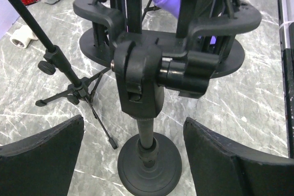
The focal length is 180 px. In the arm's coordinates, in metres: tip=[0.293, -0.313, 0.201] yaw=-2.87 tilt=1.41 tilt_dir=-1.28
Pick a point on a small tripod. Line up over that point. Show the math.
Small tripod: at (72, 88)
Spot straight below the gripper: (133, 119)
Error right in the image ≈ -0.128 m
Error up in the image ≈ 0.111 m
Image right, in the arm's axes = (cos(yaw), sin(yaw)) = (cos(-2.87), sin(-2.87)) = (-0.963, -0.268)
Image up, in the arm's axes = (-sin(yaw), cos(yaw)) = (0.268, -0.963)
Move = error right × image right + error up × image up = -0.128 × (-0.963, -0.268) + 0.111 × (0.268, -0.963) = (0.153, -0.073) m
Goal = tip + move = (0.293, -0.313) + (0.153, -0.073) = (0.446, -0.386) m
Length of the move = √(0.153² + (-0.073)²) = 0.170 m
Lined up before moving (within 0.02 m)? 0.170 ≥ 0.02, so no
